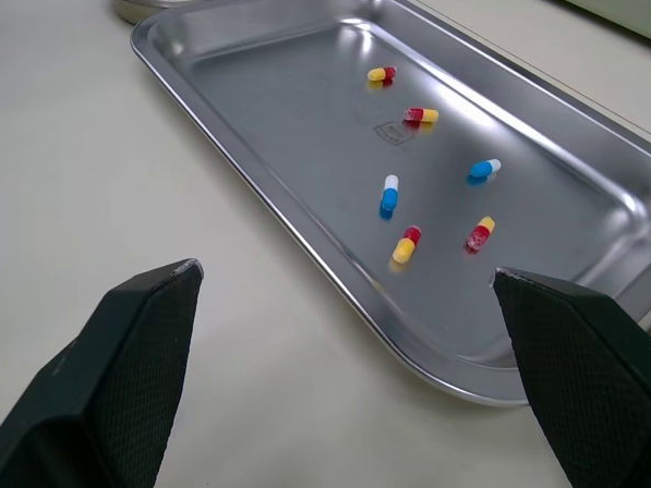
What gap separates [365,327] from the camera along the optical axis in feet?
0.578

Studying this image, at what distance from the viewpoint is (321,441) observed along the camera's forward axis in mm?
146

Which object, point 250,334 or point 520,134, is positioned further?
point 520,134

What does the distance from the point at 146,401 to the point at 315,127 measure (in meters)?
0.214

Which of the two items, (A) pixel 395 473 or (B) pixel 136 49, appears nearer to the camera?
(A) pixel 395 473

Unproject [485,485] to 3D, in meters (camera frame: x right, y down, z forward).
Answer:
(0.053, 0.081, 0.141)

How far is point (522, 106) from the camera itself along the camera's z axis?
0.929 ft

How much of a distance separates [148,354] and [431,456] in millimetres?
115

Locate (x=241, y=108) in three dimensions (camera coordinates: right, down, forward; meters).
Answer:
(-0.052, -0.083, 0.261)

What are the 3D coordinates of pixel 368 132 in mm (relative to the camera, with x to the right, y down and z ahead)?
(26, -68, 262)

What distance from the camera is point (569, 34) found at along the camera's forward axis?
0.396 meters

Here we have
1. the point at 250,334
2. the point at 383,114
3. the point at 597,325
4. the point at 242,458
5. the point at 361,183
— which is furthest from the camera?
the point at 383,114

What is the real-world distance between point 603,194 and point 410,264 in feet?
0.452

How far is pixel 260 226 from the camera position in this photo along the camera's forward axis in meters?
0.205

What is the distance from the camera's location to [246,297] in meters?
0.179

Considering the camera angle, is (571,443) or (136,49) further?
(136,49)

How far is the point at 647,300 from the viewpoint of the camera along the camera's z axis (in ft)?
0.578

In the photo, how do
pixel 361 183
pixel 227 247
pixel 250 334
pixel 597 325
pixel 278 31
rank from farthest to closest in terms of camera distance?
1. pixel 278 31
2. pixel 361 183
3. pixel 227 247
4. pixel 250 334
5. pixel 597 325

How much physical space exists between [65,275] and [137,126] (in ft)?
0.339

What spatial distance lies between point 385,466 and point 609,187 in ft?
0.694

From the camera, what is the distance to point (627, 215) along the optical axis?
9.48 inches

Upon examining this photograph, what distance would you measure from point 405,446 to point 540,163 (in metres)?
0.195

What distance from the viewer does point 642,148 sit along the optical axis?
0.243 meters
